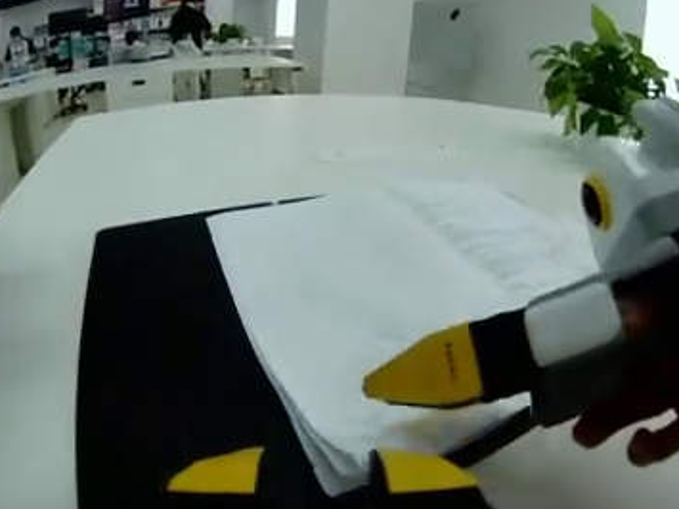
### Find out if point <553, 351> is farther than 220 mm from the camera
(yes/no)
No

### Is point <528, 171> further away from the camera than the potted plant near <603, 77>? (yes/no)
No

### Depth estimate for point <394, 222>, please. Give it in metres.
0.380 m

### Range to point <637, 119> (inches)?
5.5 in

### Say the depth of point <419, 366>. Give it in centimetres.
15.2 cm

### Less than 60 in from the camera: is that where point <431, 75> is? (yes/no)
No

